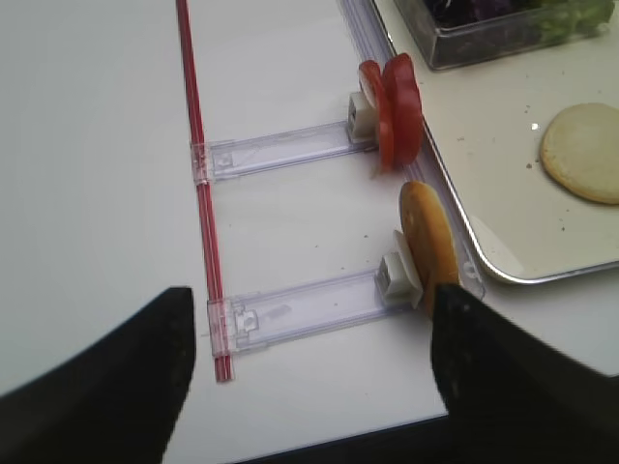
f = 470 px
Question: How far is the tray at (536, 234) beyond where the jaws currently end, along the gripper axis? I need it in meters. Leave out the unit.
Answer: 0.214

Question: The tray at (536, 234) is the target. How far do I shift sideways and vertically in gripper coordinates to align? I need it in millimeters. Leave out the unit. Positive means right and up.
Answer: +166, -74

